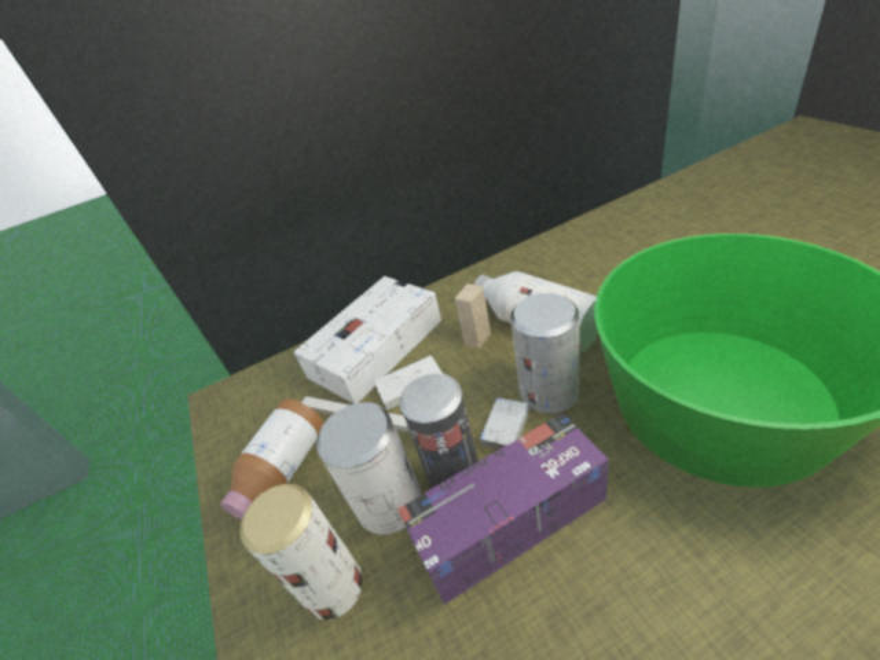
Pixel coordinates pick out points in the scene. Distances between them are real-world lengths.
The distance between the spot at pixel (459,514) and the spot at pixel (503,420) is 147 mm.
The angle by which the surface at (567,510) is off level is 90 degrees.
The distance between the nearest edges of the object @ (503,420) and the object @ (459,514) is 28 mm.
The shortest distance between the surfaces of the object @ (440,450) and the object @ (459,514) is 10 mm.
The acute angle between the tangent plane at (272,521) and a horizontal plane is 0 degrees.
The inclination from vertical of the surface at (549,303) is 90 degrees.
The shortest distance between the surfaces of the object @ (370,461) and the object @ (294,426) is 76 mm.
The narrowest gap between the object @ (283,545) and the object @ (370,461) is 29 mm.
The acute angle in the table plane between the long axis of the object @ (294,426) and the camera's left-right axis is 68 degrees.
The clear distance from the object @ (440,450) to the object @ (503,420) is 20 mm.
